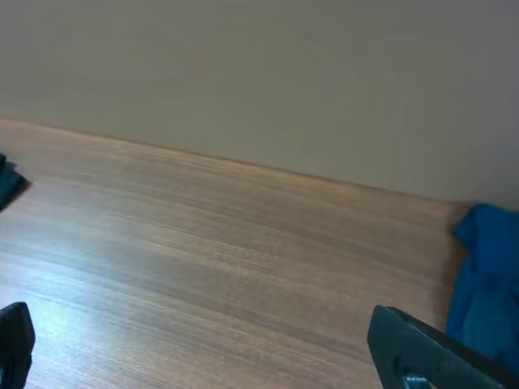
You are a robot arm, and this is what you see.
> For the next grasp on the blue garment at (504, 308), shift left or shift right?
The answer is right.
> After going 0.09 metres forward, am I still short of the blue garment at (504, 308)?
Yes
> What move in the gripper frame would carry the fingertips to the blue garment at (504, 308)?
Go 0.307 metres to the right, 0.189 metres down and 0.210 metres forward.
